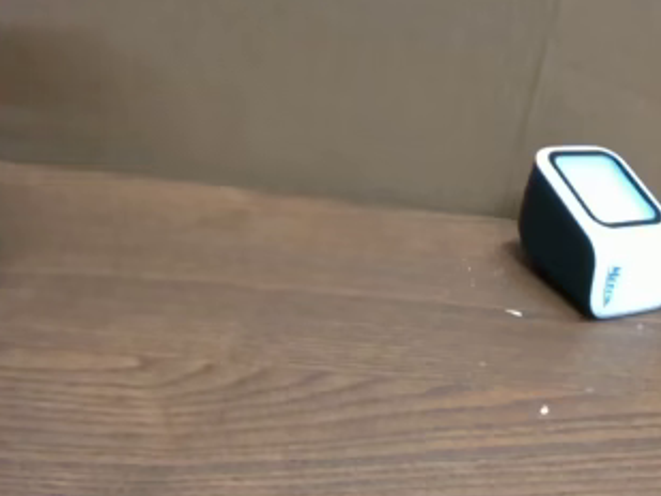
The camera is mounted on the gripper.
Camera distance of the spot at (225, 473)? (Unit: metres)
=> 0.326
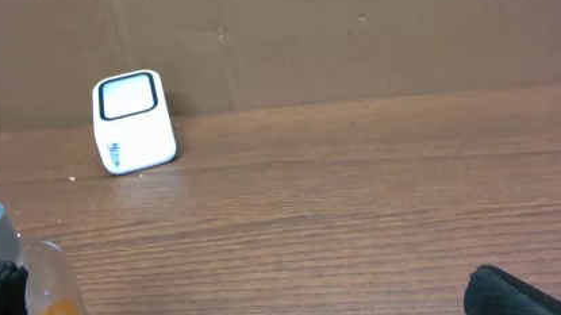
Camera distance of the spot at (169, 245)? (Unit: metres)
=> 0.404
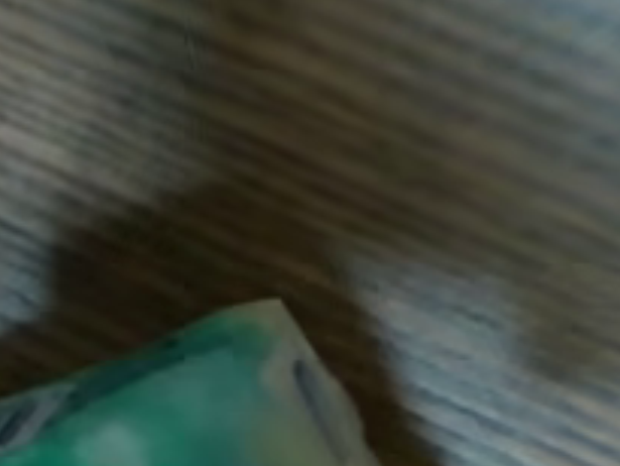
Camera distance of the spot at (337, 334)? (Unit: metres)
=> 0.119
